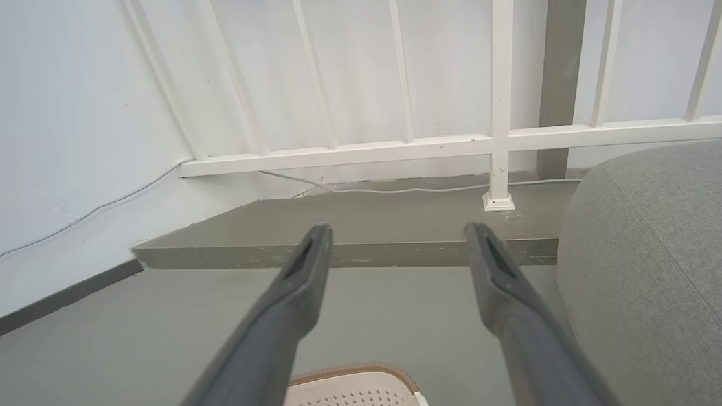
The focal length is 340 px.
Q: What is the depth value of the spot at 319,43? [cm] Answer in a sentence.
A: The range from the camera to the spot at 319,43 is 96.1 centimeters.
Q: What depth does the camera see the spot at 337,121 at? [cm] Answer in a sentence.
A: The estimated depth of the spot at 337,121 from the camera is 106.5 centimeters.
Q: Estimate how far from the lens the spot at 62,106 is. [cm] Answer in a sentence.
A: The range from the camera to the spot at 62,106 is 80.9 centimeters.
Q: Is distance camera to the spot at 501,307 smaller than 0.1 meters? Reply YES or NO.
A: YES.
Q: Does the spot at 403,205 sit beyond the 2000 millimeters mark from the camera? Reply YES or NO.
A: NO.
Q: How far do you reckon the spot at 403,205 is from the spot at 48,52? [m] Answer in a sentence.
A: In the real scene, the spot at 403,205 and the spot at 48,52 are separated by 0.890 meters, point to point.
